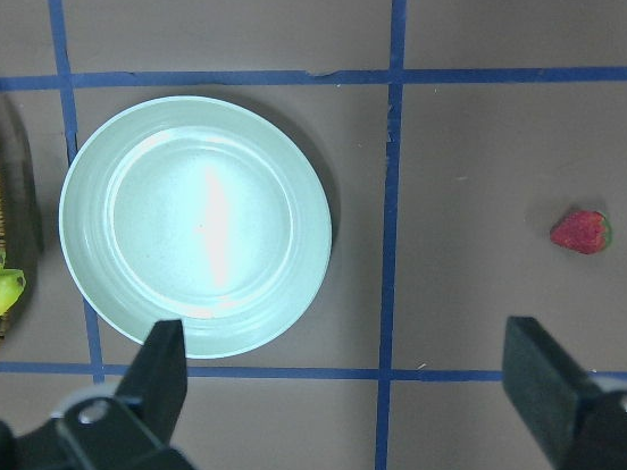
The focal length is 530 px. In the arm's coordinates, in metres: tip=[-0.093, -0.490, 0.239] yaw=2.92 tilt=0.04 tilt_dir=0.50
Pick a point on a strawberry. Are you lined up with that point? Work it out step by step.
Strawberry: pixel (583, 232)
Going straight down, the gripper lands at: (337, 178)
Offset right in the image ~ 0.172 m
Offset up in the image ~ -0.036 m
Image right, in the arm's axes = (cos(yaw), sin(yaw)) = (cos(2.92), sin(2.92)) = (-0.976, 0.220)
Image up, in the arm's axes = (-sin(yaw), cos(yaw)) = (-0.220, -0.976)
Move = offset right * image right + offset up * image up = 0.172 * (-0.976, 0.220) + (-0.036) * (-0.220, -0.976) = (-0.160, 0.073) m
Target = tip + move = (-0.093, -0.490) + (-0.160, 0.073) = (-0.253, -0.417) m
Length of the move = sqrt((-0.160)**2 + 0.073**2) = 0.176 m
Lined up (within 0.02 m)? 0.176 >= 0.02, so no
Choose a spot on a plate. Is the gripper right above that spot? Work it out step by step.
Plate: pixel (194, 211)
Going straight down, the gripper lands at: (337, 178)
Offset right in the image ~ -0.107 m
Offset up in the image ~ -0.024 m
Image right, in the arm's axes = (cos(yaw), sin(yaw)) = (cos(2.92), sin(2.92)) = (-0.976, 0.220)
Image up, in the arm's axes = (-sin(yaw), cos(yaw)) = (-0.220, -0.976)
Move = offset right * image right + offset up * image up = -0.107 * (-0.976, 0.220) + (-0.024) * (-0.220, -0.976) = (0.110, 0.000) m
Target = tip + move = (-0.093, -0.490) + (0.110, 0.000) = (0.017, -0.490) m
Length of the move = sqrt(0.110**2 + 0.000**2) = 0.110 m
Lined up (within 0.02 m)? 0.110 >= 0.02, so no
